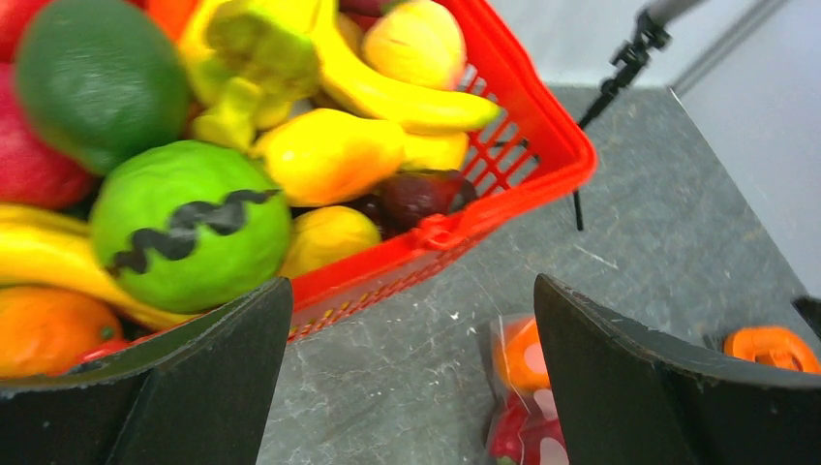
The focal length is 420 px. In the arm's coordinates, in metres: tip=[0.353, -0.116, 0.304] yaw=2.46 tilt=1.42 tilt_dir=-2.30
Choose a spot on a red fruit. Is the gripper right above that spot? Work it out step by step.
Red fruit: at (44, 181)
Going straight down, the gripper lands at: (331, 406)
Offset right in the picture: about -0.167 m
Offset up in the picture: about 0.066 m
Picture right, in the arm's axes = (cos(yaw), sin(yaw)) = (cos(2.46), sin(2.46)) = (-0.777, 0.630)
Picture up, in the arm's axes = (-sin(yaw), cos(yaw)) = (-0.630, -0.777)
Move = offset right * picture right + offset up * picture up = -0.167 * (-0.777, 0.630) + 0.066 * (-0.630, -0.777) = (0.088, -0.156) m
Target = tip + move = (0.353, -0.116) + (0.088, -0.156) = (0.441, -0.272) m
Length of the move = sqrt(0.088^2 + (-0.156)^2) = 0.179 m
Lined up (within 0.02 m)? 0.179 >= 0.02, so no
